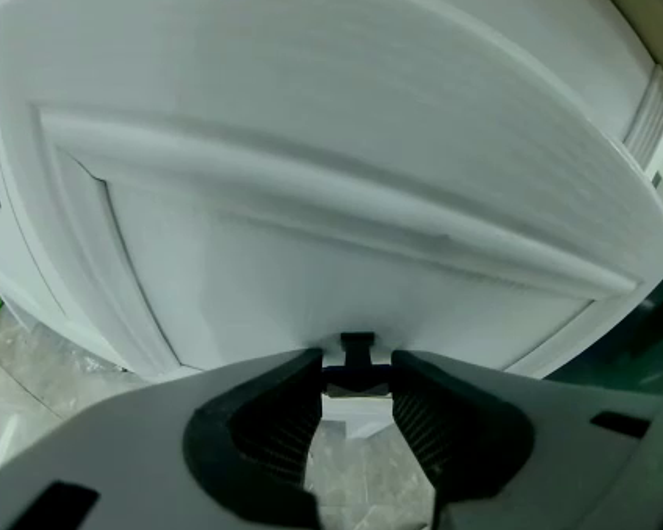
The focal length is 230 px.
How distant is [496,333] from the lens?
4.31 inches

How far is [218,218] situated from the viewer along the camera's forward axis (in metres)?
0.072

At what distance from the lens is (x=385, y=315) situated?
0.328 feet

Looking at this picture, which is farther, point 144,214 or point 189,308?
point 189,308

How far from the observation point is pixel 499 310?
98mm

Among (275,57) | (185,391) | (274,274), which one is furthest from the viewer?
(274,274)

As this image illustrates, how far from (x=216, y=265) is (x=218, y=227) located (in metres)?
0.019

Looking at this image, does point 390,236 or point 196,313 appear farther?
point 196,313

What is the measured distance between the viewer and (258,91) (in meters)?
0.044

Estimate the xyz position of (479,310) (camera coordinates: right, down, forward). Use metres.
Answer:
(0.068, 0.023, 0.098)

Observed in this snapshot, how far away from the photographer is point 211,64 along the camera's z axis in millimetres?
39

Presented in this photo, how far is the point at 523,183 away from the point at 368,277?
61 mm

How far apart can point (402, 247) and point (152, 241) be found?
94mm

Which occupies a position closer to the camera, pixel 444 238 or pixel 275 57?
pixel 275 57

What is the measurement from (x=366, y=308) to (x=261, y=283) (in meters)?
0.044

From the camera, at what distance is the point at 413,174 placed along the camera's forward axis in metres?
0.057

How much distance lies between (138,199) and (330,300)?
3.19 inches

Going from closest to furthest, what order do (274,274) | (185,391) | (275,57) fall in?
1. (275,57)
2. (185,391)
3. (274,274)

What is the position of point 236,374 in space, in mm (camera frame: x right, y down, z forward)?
(-33, 38, 77)

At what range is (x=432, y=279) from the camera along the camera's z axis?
0.086 metres

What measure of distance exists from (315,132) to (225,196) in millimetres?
33

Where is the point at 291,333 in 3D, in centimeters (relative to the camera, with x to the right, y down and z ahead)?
(-1.9, 3.2, 11.0)

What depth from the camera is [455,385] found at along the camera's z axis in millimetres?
66
